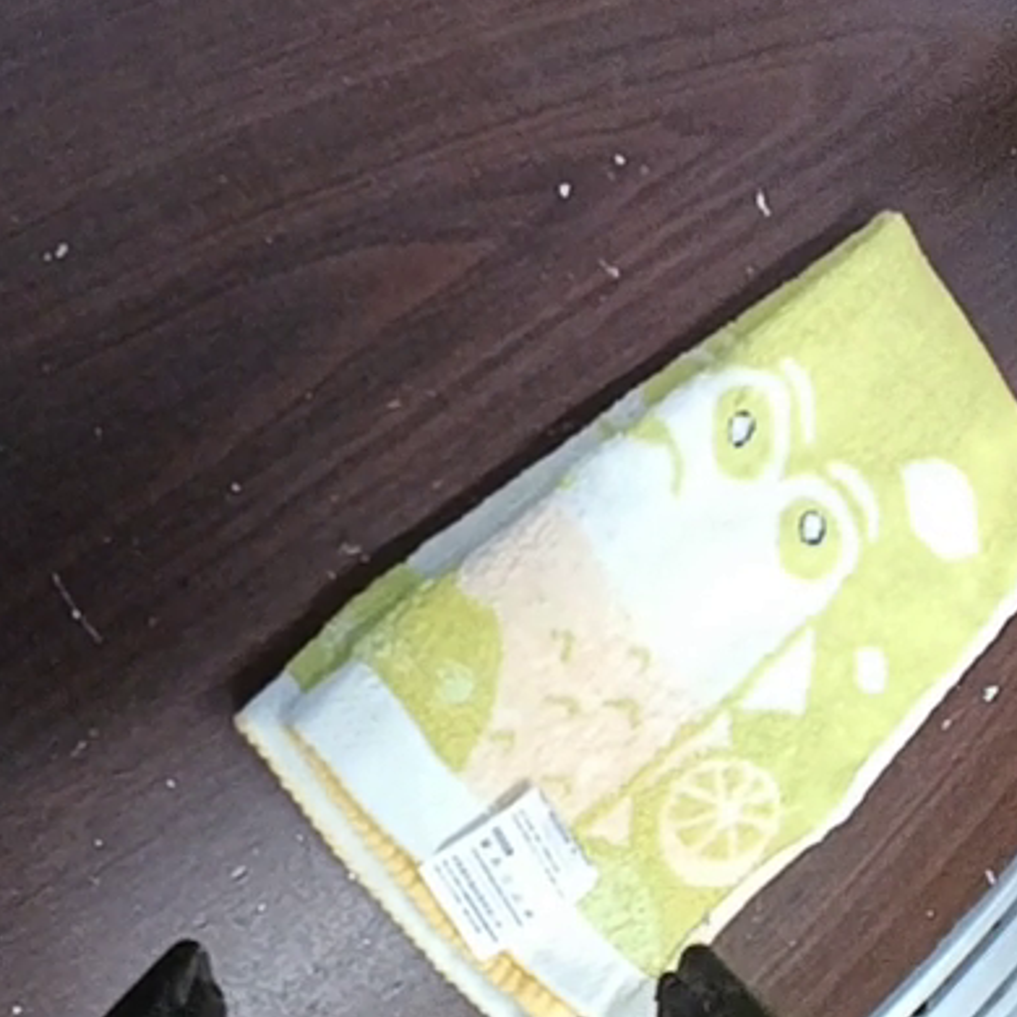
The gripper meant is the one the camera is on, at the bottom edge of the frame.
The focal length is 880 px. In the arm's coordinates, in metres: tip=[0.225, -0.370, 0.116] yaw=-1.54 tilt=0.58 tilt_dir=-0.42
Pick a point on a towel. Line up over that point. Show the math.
Towel: at (569, 734)
Spot straight below the gripper: (321, 820)
Error right in the image ≈ 0.059 m
Error up in the image ≈ 0.017 m
Image right, in the arm's axes = (cos(yaw), sin(yaw)) = (cos(-1.54), sin(-1.54)) = (0.031, -1.000)
Image up, in the arm's axes = (-sin(yaw), cos(yaw)) = (1.000, 0.031)
Move = error right * image right + error up * image up = 0.059 * (0.031, -1.000) + 0.017 * (1.000, 0.031) = (0.019, -0.058) m
Goal = tip + move = (0.225, -0.370) + (0.019, -0.058) = (0.244, -0.428) m
Length of the move = sqrt(0.019^2 + (-0.058)^2) = 0.061 m
Lined up before moving (within 0.02 m)? 0.061 >= 0.02, so no
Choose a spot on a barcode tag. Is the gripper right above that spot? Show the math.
Barcode tag: at (517, 869)
Spot straight below the gripper: (321, 820)
Error right in the image ≈ 0.045 m
Error up in the image ≈ -0.013 m
Image right, in the arm's axes = (cos(yaw), sin(yaw)) = (cos(-1.54), sin(-1.54)) = (0.031, -1.000)
Image up, in the arm's axes = (-sin(yaw), cos(yaw)) = (1.000, 0.031)
Move = error right * image right + error up * image up = 0.045 * (0.031, -1.000) + (-0.013) * (1.000, 0.031) = (-0.012, -0.045) m
Goal = tip + move = (0.225, -0.370) + (-0.012, -0.045) = (0.213, -0.415) m
Length of the move = sqrt((-0.012)^2 + (-0.045)^2) = 0.047 m
Lined up (within 0.02 m)? 0.047 >= 0.02, so no
